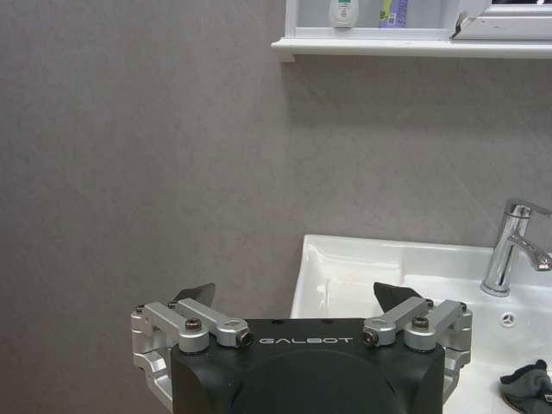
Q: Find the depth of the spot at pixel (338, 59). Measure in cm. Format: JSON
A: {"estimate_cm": 66.4}
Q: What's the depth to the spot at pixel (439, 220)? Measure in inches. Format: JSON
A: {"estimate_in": 28.4}
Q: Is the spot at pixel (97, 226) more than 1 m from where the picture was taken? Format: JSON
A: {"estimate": false}
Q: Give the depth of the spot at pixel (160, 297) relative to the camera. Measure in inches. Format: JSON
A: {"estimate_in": 33.9}
